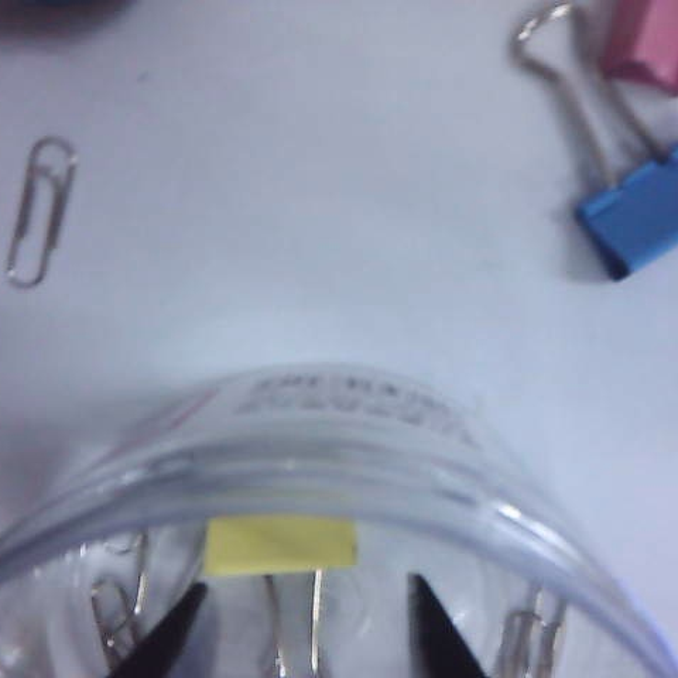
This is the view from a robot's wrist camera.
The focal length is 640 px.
Q: If a tool sits on the right side of the pink clip in the camera's view and pushes it sideways, will the pink clip move away from the gripper?
A: no
Q: To move the pink clip farther from the middle of the picture, which way would it have to go, left or right?
A: right
